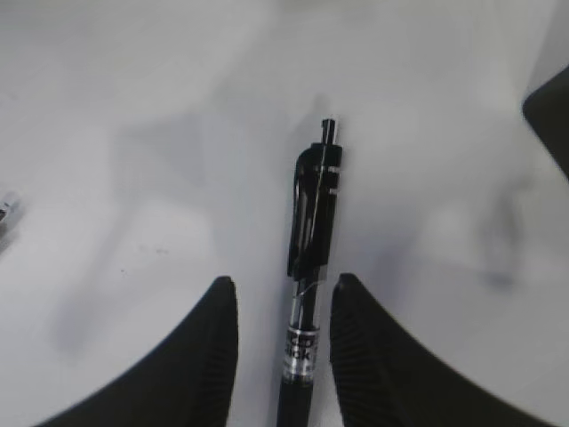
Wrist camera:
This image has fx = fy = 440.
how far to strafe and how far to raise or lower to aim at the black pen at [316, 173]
0.5 inches to the right; 0.7 inches up.

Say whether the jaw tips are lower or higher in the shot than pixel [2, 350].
Higher.

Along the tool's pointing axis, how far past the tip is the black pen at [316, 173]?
1.7 inches.

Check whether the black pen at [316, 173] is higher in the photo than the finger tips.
Yes.

